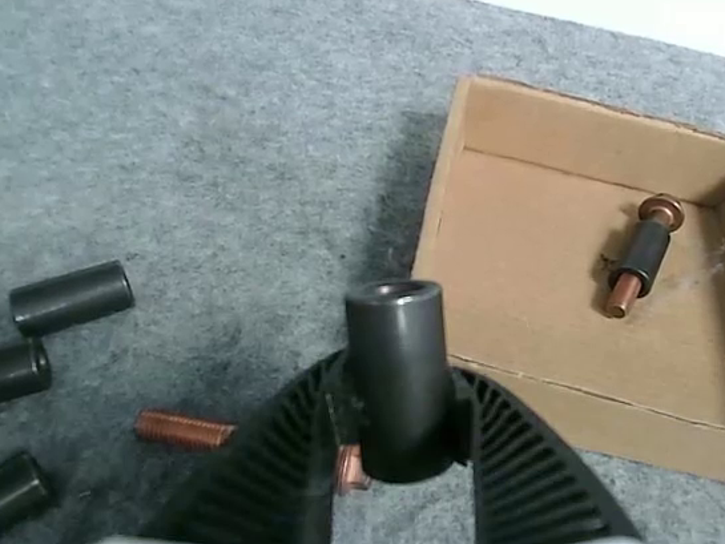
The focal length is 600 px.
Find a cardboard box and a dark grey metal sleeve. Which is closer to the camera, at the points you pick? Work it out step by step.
Cardboard box: at (717, 383), depth ≈ 23.7 cm
Dark grey metal sleeve: at (81, 297), depth ≈ 19.9 cm
Depths: 19.9 < 23.7
Answer: dark grey metal sleeve
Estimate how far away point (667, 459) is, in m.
0.203
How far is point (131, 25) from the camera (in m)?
0.324
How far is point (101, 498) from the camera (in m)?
0.172
